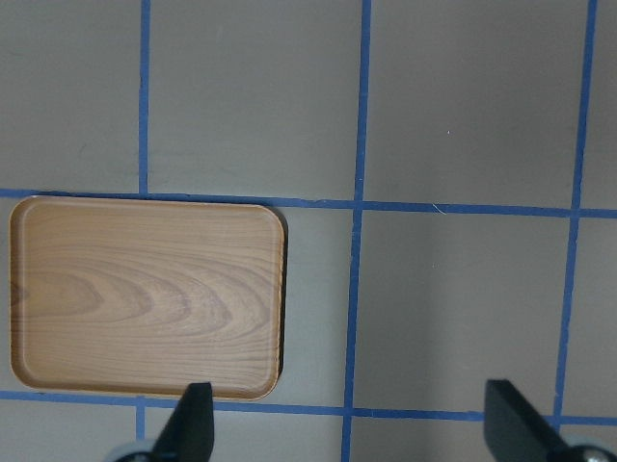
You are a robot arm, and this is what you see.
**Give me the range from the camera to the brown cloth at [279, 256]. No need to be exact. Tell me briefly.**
I can't spot any brown cloth.

